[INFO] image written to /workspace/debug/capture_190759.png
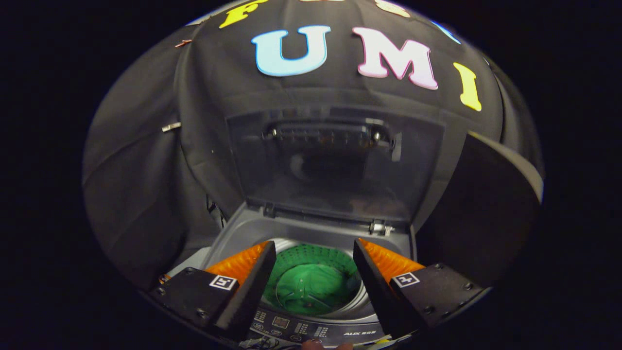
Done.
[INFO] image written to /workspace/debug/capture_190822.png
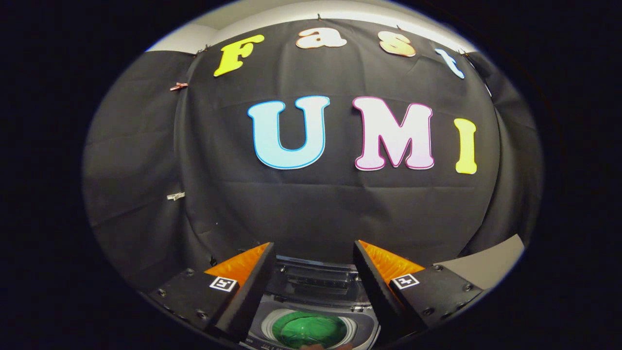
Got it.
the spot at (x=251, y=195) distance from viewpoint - 621mm
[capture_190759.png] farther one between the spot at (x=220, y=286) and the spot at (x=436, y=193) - the spot at (x=436, y=193)
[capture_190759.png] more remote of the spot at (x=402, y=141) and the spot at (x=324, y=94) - the spot at (x=324, y=94)
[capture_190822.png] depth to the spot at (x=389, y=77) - 463mm
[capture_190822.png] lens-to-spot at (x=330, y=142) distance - 552mm
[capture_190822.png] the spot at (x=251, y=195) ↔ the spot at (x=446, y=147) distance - 864mm
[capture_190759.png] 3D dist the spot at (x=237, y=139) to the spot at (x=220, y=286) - 257mm
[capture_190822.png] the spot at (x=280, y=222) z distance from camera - 629mm
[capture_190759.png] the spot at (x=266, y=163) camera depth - 265mm
